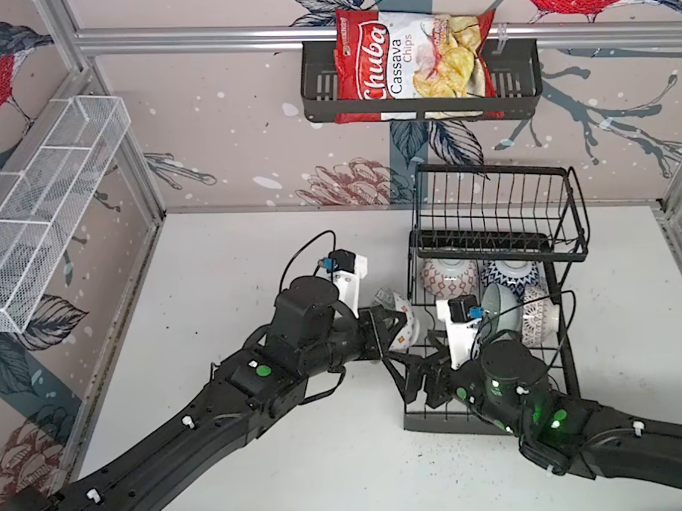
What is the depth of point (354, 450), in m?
0.886
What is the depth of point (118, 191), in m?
1.147
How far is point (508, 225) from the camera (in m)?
1.148
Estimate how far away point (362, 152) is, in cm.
117.2
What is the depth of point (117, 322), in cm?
110.1
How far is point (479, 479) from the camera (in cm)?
85.5
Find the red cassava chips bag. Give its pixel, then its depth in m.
(379, 56), 0.883 m
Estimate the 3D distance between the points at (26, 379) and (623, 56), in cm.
115.9
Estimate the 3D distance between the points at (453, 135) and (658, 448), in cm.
76.7
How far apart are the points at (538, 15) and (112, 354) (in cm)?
101.9
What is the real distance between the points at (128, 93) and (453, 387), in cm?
83.7
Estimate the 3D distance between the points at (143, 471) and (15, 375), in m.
0.505
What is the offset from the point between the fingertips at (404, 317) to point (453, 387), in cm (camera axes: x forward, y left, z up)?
-7.9, -6.1, -8.2
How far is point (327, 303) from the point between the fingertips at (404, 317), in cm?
20.6
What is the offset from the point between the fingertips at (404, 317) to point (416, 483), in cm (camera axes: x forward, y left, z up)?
8.0, -2.2, -27.3
